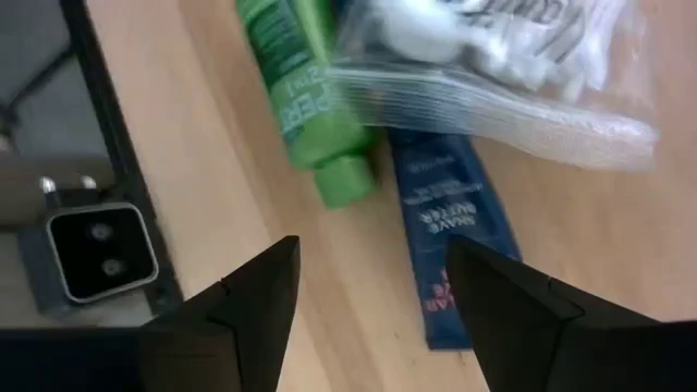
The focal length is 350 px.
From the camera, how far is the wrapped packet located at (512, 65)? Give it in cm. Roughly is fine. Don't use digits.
eleven centimetres
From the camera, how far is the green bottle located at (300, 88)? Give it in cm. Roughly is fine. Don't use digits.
fourteen centimetres
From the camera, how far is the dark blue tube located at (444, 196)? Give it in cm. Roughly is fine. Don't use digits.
twelve centimetres
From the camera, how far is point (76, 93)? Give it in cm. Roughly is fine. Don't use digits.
twenty-two centimetres
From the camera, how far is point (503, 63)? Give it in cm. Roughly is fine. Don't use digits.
eleven centimetres
